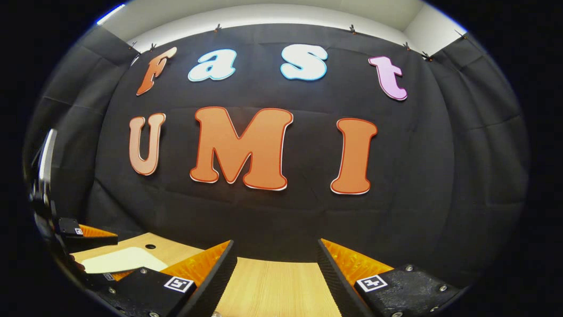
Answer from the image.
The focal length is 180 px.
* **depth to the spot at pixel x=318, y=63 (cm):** 56.6
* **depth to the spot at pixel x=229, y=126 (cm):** 56.0
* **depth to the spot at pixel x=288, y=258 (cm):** 58.4
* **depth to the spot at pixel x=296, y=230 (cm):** 56.5
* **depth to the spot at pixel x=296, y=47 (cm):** 57.3
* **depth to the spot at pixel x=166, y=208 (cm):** 58.4
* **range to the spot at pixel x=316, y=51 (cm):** 56.7
